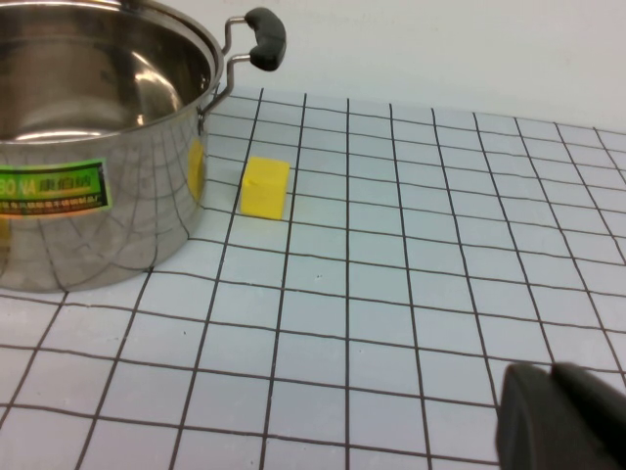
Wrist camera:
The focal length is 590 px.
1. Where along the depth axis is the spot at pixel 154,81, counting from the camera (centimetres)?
approx. 50.5 cm
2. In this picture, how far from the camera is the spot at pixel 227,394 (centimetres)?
approx. 38.0 cm
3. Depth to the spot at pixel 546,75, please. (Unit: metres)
approx. 0.717 m
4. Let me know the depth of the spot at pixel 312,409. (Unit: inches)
approx. 15.0 in
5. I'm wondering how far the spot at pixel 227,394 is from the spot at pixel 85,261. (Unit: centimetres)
approx. 13.7 cm
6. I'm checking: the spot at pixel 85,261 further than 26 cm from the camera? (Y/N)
Y
